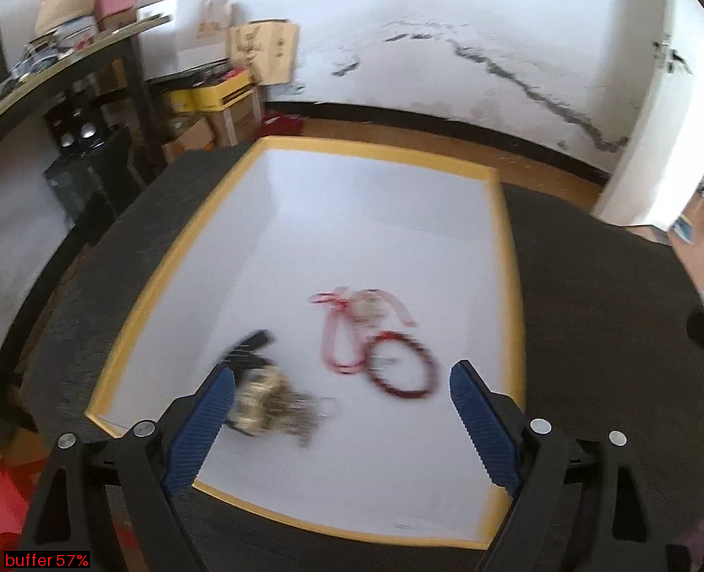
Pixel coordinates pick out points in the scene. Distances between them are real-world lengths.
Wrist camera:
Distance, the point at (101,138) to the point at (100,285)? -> 73.1 centimetres
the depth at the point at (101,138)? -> 62.6 centimetres
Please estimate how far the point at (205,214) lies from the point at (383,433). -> 23.1 centimetres
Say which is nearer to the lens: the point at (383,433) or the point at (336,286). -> the point at (383,433)
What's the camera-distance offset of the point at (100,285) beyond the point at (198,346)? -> 4.9 centimetres
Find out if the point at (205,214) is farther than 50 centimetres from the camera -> no
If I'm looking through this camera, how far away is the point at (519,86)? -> 109.5 centimetres
